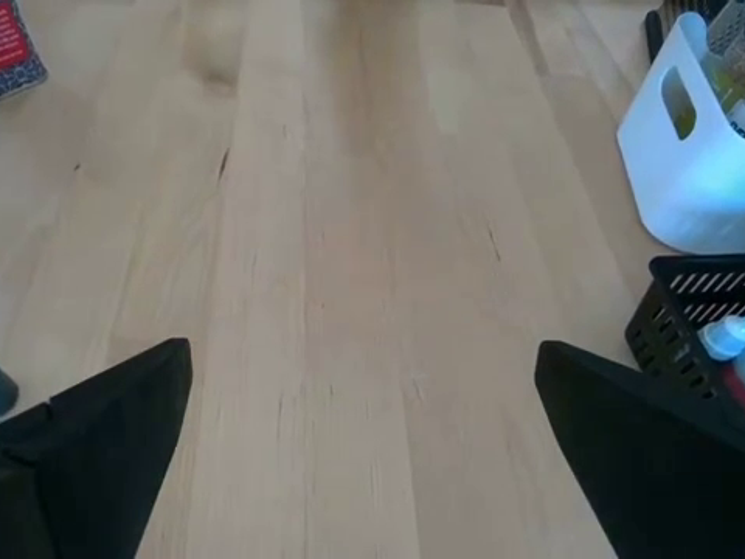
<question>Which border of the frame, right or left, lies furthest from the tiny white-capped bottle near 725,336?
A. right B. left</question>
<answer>B. left</answer>
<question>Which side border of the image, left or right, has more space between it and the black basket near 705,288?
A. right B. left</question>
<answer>B. left</answer>
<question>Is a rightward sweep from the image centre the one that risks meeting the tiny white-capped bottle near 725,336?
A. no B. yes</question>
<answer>B. yes</answer>
